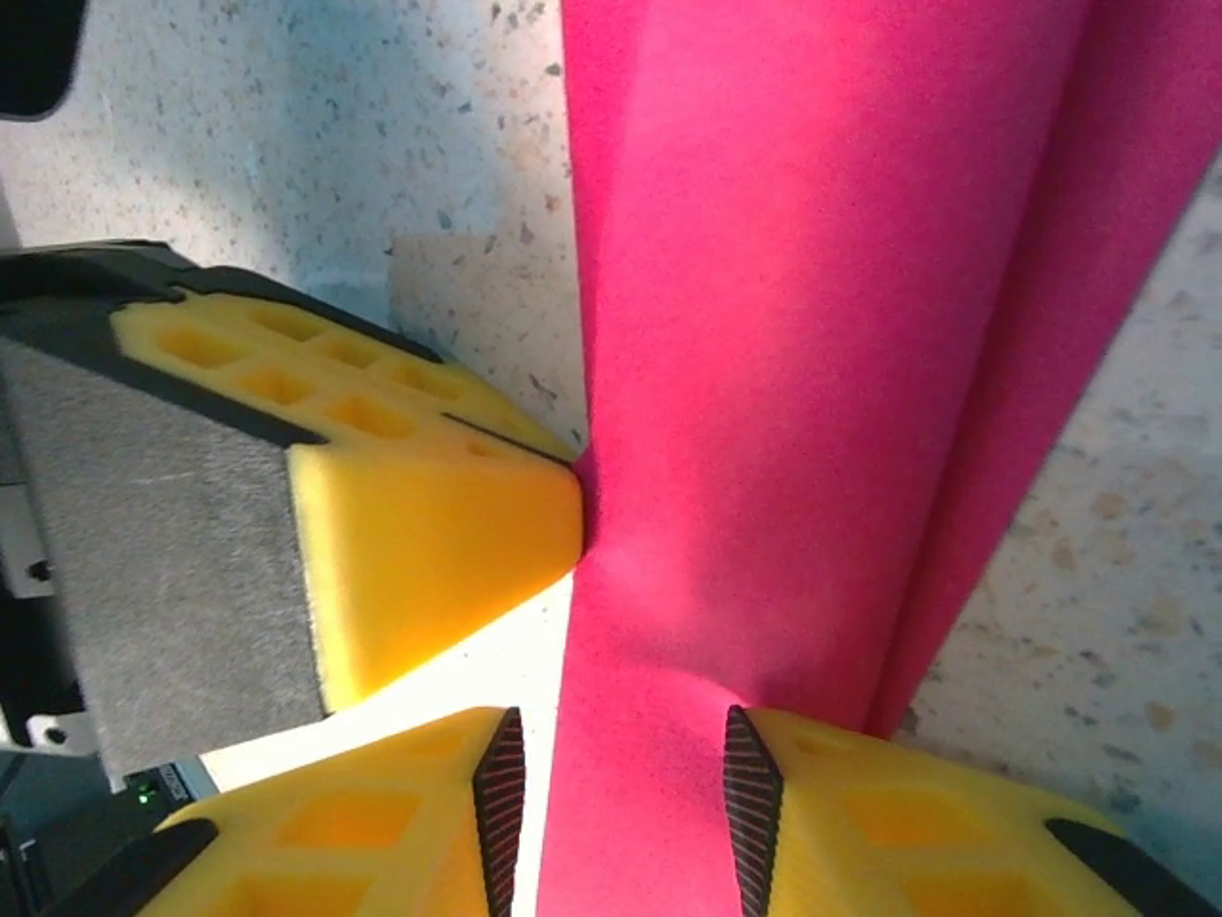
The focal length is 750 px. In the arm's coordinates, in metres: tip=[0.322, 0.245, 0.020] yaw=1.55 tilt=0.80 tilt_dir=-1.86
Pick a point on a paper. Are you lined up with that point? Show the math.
Paper: at (802, 344)
Going straight down, the gripper lands at: (684, 706)
Gap right in the picture ≈ 0.014 m
Gap up in the picture ≈ 0.049 m
Picture right, in the arm's axes = (cos(yaw), sin(yaw)) = (cos(1.55), sin(1.55)) = (0.021, 1.000)
Picture up, in the arm's axes = (-sin(yaw), cos(yaw)) = (-1.000, 0.021)
Move = gap right · picture right + gap up · picture up = 0.014 · (0.021, 1.000) + 0.049 · (-1.000, 0.021) = (-0.049, 0.015) m
Target = tip + move = (0.322, 0.245) + (-0.049, 0.015) = (0.273, 0.260) m
Length of the move = √((-0.049)² + 0.015²) = 0.051 m
Lined up (within 0.02 m)? 0.051 ≥ 0.02, so no
